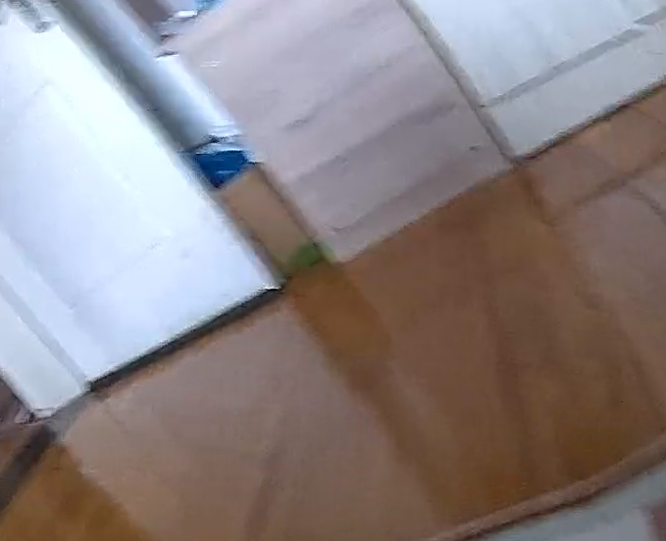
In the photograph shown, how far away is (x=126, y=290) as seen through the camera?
182.2 cm

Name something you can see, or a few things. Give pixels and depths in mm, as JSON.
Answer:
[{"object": "white door", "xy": [51, 157], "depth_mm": 1687}]

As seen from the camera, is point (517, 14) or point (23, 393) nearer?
point (517, 14)

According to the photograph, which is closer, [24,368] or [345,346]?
[345,346]

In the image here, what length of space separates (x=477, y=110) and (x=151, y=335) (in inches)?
39.28

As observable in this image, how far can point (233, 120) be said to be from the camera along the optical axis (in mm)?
1505

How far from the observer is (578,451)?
0.60 m

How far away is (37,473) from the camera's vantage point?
5.284 ft

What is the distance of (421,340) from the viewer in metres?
1.00

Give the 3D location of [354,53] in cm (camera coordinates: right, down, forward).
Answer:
(5.5, -43.6, 142.4)

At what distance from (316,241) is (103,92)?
0.59m

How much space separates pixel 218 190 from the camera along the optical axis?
166.6cm

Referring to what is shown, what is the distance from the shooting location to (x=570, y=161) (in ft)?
4.21

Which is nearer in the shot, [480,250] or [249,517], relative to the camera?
[249,517]

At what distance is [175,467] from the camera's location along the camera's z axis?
1106 mm

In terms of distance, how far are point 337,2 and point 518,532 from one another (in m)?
1.12

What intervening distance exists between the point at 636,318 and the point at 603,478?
24.0cm

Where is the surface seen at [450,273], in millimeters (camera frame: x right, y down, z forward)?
(184, 1, 1145)
